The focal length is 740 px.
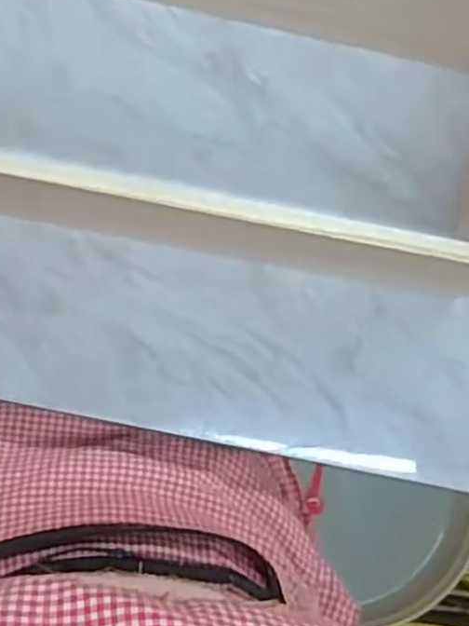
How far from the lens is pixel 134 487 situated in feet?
1.260

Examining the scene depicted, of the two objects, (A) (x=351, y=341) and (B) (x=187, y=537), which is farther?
(A) (x=351, y=341)

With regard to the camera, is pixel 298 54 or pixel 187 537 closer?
pixel 187 537

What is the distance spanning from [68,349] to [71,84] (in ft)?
0.434

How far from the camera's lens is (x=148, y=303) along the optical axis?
38.4 cm

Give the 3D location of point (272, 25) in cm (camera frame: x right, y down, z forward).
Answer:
(1.7, -14.4, 40.5)

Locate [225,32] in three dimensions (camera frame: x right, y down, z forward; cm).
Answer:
(-0.7, -14.0, 40.1)

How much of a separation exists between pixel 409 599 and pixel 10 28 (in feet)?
2.250

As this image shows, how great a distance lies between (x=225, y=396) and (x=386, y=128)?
163 mm

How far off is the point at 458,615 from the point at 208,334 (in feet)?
2.266

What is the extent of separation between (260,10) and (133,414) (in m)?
0.213

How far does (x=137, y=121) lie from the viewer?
0.387 metres

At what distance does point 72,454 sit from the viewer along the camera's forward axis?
1.255ft

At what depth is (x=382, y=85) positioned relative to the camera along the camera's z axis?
0.415 m

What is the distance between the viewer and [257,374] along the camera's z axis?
39.3 cm

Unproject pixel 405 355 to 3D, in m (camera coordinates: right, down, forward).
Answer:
(0.090, 0.025, 0.409)

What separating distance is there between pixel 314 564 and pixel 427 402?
0.362 feet

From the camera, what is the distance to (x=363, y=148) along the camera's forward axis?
41.3 cm

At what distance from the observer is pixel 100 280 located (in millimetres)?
380

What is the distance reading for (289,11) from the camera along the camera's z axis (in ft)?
1.314
